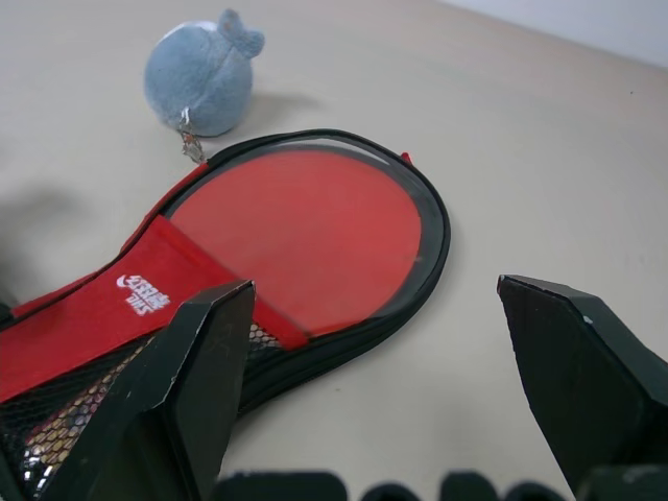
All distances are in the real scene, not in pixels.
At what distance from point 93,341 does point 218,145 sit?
17.2 centimetres

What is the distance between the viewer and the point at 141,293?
20.1 centimetres

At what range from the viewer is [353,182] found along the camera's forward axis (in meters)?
0.276

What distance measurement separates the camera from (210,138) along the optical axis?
0.310m

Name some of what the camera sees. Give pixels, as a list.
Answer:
- paddle (303, 230)

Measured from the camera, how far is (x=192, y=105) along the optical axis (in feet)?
0.938

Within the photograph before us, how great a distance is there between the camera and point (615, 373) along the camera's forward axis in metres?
0.063

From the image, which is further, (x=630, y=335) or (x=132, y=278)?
(x=132, y=278)

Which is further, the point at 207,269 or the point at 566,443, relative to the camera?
the point at 207,269

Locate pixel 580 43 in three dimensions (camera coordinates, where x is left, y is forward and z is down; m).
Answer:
(-0.318, 0.517, -0.260)

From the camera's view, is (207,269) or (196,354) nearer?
(196,354)

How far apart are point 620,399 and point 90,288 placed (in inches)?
8.46

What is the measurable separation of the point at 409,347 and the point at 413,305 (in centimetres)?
2.1

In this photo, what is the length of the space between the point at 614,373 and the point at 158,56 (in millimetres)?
309

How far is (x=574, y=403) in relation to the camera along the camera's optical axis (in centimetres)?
7.2

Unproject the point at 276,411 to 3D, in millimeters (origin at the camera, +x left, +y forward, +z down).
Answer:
(24, 181, 72)

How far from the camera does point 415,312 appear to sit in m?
0.210

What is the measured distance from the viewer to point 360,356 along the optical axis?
0.200 metres
